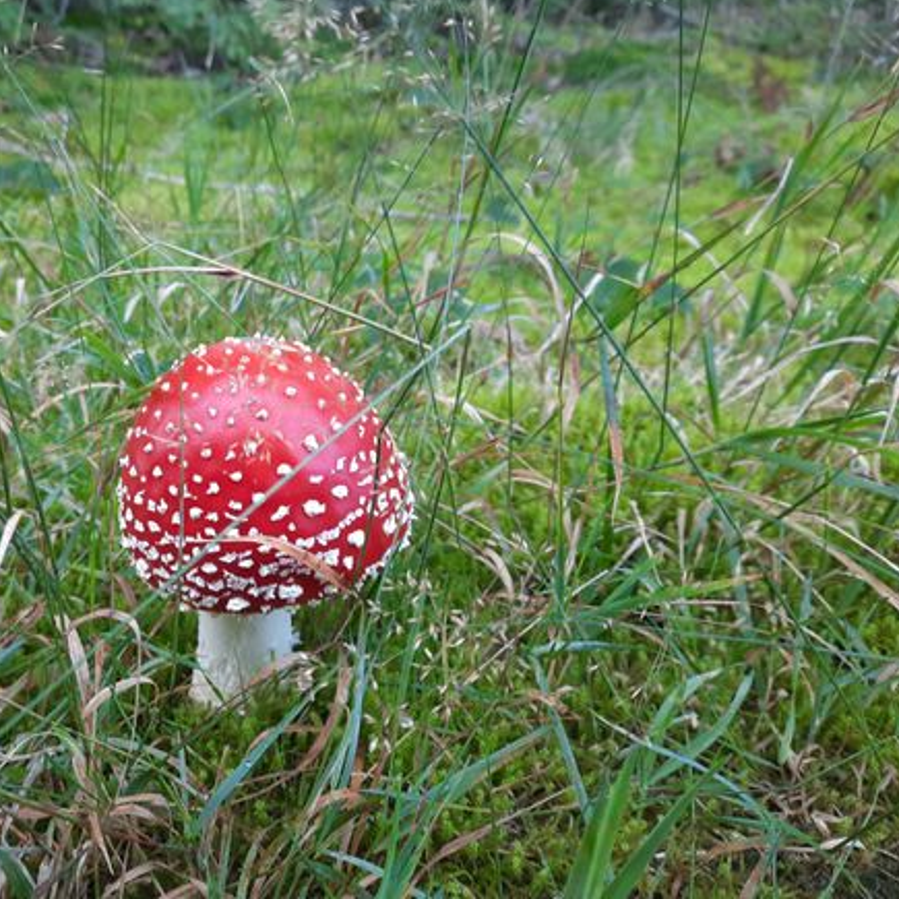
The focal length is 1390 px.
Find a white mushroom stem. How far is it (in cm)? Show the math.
Pixel: (238, 652)
Edge pixels: (193, 687), (288, 610)
Span in pixels = sqrt((288 - 193)^2 + (687 - 610)^2) = 122 px
True span: about 4.0 cm
Depth = focal length * true span / span in pixels = 1390 * 4.0 / 122 = 45.6 cm
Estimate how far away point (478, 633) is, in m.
0.44
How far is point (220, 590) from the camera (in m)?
0.40
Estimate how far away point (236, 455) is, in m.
0.39
